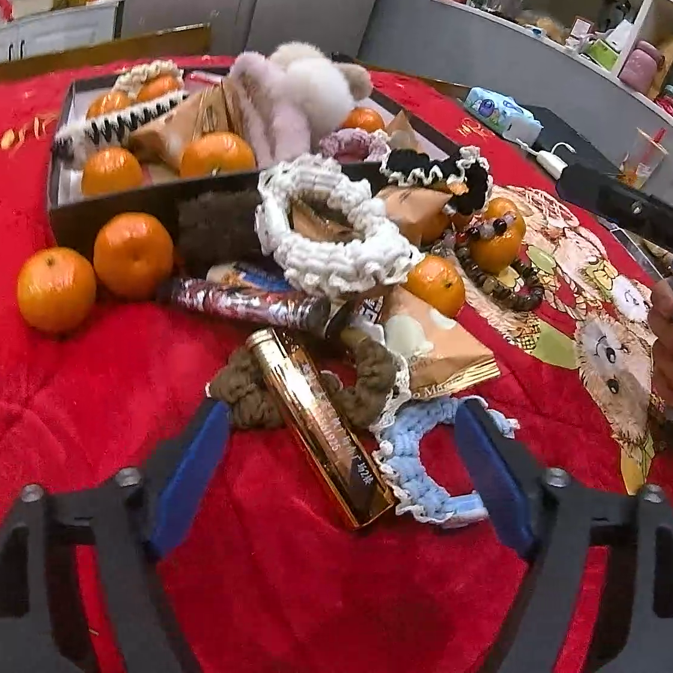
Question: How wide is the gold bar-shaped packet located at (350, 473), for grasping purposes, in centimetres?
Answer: 1.6 centimetres

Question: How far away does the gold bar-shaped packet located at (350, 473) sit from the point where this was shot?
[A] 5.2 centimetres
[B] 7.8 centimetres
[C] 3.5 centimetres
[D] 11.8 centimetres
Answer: [D]

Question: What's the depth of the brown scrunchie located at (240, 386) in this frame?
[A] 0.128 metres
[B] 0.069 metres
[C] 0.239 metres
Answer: [A]

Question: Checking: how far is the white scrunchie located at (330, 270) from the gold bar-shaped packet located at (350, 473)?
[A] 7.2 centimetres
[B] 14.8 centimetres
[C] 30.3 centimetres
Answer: [A]

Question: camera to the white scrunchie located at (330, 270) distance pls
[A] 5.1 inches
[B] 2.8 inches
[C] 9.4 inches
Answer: [A]

